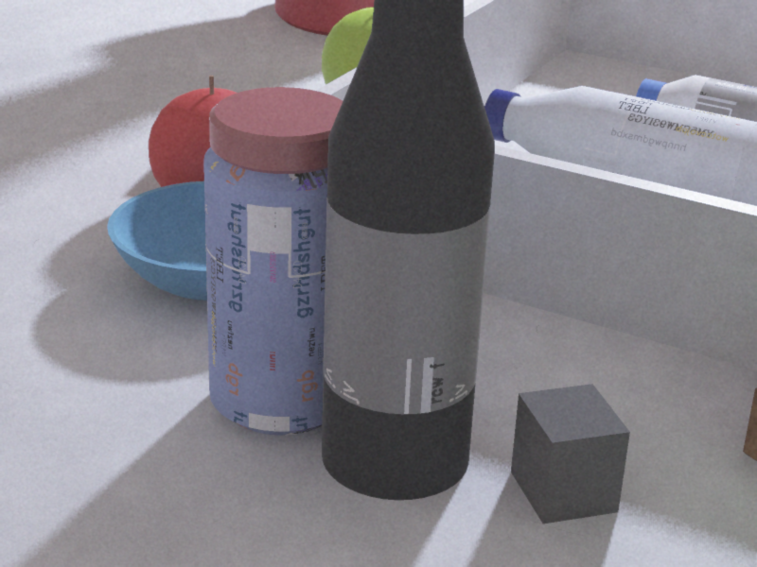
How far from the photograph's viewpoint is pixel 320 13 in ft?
3.373

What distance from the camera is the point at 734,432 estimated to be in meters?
0.589

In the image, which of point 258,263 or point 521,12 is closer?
point 258,263

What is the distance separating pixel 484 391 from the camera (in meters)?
0.609

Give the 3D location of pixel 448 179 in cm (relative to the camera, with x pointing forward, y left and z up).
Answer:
(47.7, -2.4, 3.6)

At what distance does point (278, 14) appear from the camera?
1.064 metres

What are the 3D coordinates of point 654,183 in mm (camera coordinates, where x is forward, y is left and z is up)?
(630, -125, 45)

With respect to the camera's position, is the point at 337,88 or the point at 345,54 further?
the point at 345,54

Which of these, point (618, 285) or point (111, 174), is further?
point (111, 174)

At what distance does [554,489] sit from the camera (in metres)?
0.522

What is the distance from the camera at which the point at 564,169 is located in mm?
641

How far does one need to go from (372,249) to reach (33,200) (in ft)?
1.098

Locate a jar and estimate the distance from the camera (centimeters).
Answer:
[268, 256], 52.8 centimeters

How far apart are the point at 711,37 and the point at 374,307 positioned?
0.550m

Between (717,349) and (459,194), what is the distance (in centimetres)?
21.2

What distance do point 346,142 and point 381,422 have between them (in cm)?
11.0

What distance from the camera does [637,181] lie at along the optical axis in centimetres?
63.1

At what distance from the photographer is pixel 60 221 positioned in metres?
0.743
